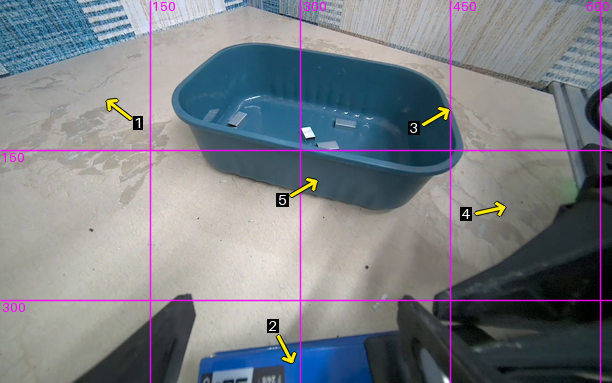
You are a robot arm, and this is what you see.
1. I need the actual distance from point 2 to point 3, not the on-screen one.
0.216 meters
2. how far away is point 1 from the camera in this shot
0.290 meters
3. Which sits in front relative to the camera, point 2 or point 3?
Point 2
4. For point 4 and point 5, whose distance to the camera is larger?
Point 4
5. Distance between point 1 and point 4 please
0.484 meters
